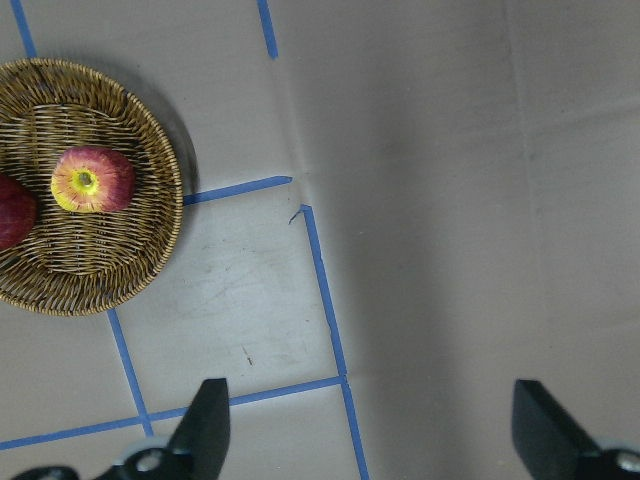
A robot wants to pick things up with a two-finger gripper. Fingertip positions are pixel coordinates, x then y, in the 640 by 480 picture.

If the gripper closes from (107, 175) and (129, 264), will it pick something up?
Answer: No

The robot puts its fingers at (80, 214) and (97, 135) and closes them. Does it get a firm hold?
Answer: Yes

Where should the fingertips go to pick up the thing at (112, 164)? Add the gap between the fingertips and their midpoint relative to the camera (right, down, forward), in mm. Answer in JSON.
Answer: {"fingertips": [[89, 135], [105, 221]], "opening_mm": 84, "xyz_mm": [-219, -58, 447]}

